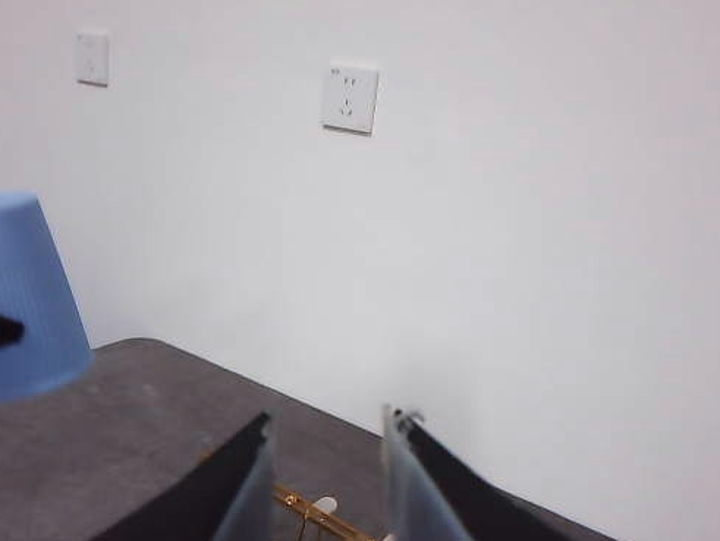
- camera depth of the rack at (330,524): 0.567 meters
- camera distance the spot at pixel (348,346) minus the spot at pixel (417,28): 0.170 meters
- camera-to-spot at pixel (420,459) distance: 0.106 meters
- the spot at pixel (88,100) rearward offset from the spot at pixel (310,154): 0.198 meters
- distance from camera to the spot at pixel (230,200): 1.088 meters
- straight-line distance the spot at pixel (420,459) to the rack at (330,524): 0.500 meters
